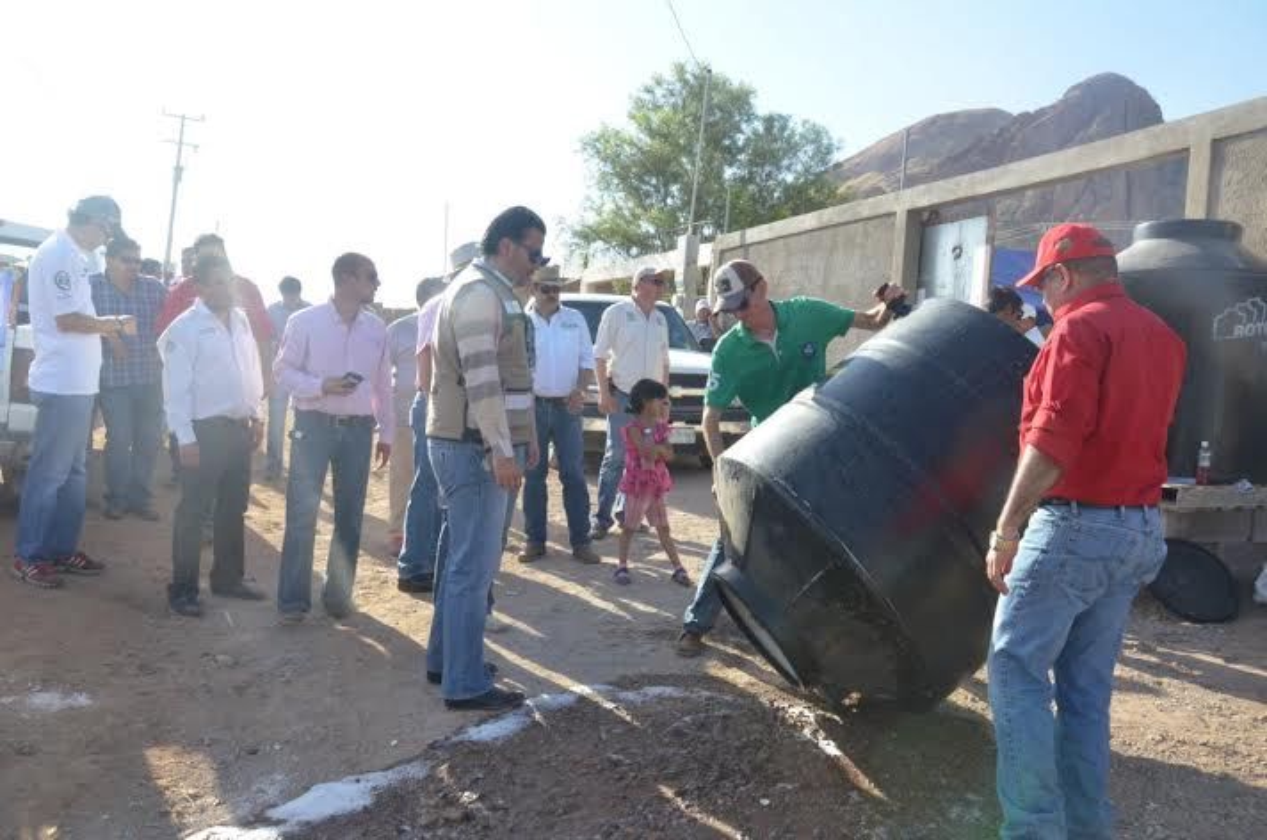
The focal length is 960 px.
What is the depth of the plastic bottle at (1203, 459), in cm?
582.0
